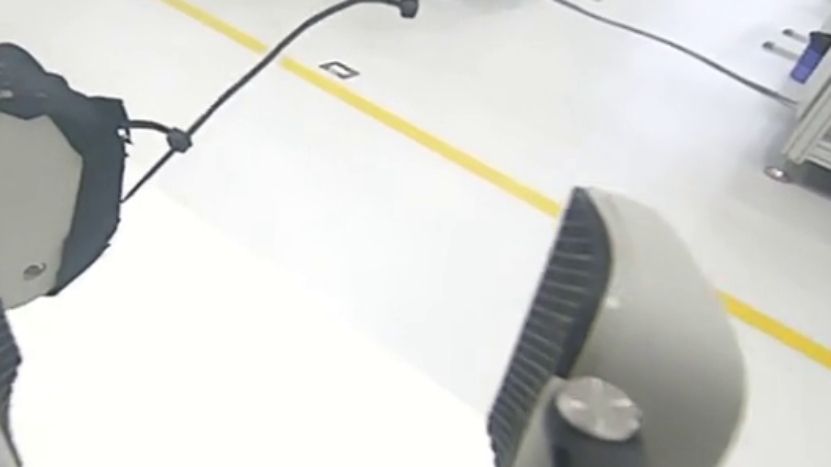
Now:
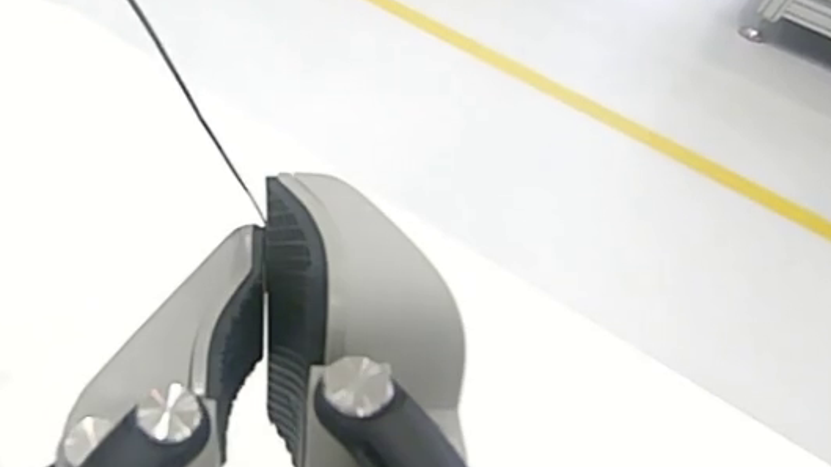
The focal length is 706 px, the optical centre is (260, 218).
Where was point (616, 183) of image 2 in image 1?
hidden
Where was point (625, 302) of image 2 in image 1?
hidden
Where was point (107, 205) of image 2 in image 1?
[151, 371]
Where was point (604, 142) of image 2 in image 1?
hidden
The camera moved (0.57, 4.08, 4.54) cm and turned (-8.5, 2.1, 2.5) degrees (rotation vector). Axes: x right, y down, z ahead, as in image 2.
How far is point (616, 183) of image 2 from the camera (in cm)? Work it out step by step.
Match in image 1: hidden, so can't triangulate
Depth ≈ 177.2 cm
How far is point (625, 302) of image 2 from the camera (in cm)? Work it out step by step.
Match in image 1: hidden, so can't triangulate
Depth ≈ 146.7 cm
